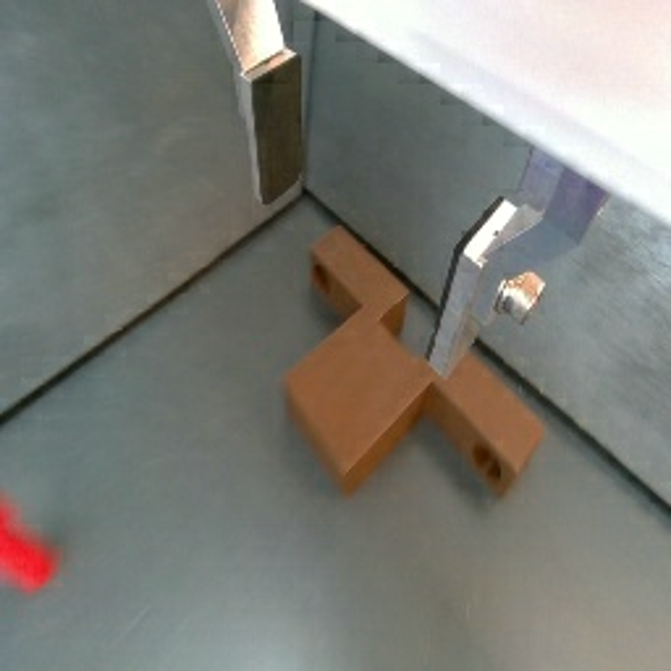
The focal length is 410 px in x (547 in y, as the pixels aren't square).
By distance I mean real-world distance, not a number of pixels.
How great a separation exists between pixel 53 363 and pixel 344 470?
207 mm

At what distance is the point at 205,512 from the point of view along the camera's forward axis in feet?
0.782

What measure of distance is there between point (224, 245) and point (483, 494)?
23.8 centimetres

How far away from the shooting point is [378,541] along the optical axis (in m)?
0.230

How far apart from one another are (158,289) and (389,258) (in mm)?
181

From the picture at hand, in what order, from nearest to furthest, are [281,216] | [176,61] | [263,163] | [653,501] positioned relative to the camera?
[263,163], [653,501], [176,61], [281,216]

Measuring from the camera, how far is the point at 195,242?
0.324 m

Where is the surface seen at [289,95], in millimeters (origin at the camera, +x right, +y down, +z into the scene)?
(-15, -71, 158)

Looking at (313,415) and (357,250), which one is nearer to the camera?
(313,415)

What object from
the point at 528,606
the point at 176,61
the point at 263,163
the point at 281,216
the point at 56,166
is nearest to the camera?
the point at 263,163

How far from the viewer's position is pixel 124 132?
0.296 meters

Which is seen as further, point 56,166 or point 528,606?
point 56,166

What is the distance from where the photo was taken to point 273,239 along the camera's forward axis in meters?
0.354

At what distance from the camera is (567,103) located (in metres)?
0.061

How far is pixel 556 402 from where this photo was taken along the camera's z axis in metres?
0.263

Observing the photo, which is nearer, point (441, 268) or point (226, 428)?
point (226, 428)

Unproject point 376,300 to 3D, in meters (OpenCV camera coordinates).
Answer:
(0.033, -0.019, 0.279)

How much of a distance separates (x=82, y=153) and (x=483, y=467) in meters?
0.308

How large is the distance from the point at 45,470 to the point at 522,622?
0.282 metres

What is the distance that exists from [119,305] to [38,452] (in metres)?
0.088

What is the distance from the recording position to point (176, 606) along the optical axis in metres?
0.214

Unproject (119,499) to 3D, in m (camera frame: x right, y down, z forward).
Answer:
(-0.124, 0.072, 0.242)

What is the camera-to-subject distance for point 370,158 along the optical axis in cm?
34.3
